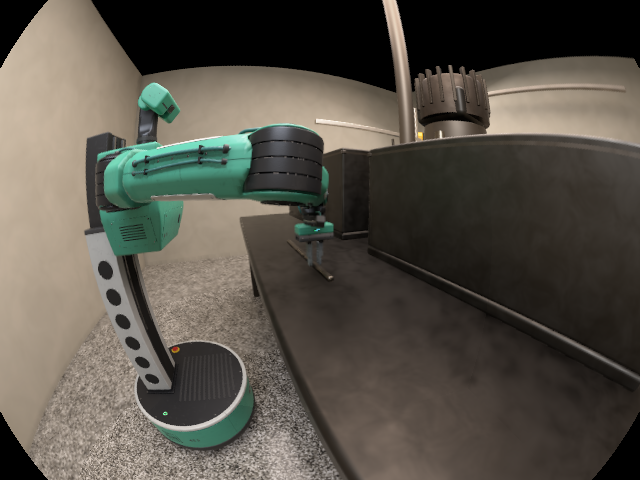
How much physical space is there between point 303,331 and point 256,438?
32.68 inches

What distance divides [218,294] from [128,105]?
294.4 cm

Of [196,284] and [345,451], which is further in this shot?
[196,284]

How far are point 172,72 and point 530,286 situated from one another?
4.248 meters

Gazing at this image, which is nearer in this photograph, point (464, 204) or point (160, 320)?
point (464, 204)

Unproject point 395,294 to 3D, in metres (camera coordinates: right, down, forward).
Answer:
(0.189, 0.136, 0.514)

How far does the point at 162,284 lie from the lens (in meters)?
2.150

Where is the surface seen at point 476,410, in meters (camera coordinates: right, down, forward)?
(0.206, 0.225, 0.172)

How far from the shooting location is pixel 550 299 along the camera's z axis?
0.231 m

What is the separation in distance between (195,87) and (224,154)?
11.675 ft

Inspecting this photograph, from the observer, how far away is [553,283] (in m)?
0.227

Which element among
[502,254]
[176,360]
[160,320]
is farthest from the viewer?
[160,320]

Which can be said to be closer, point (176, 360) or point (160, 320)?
point (176, 360)

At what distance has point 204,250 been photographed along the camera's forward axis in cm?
305.7

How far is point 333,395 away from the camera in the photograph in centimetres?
24.2

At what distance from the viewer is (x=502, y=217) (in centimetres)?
33.2

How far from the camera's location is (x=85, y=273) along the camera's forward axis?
1.163 metres

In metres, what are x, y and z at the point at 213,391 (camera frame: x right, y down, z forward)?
(-0.440, 0.627, 0.677)

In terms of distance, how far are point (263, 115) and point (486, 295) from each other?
349.4cm

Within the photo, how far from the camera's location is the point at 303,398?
0.816 feet

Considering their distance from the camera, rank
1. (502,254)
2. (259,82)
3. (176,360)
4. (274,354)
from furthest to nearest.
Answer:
(259,82) > (274,354) > (176,360) > (502,254)

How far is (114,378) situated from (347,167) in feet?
6.281

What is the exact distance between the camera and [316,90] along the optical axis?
10.227 ft
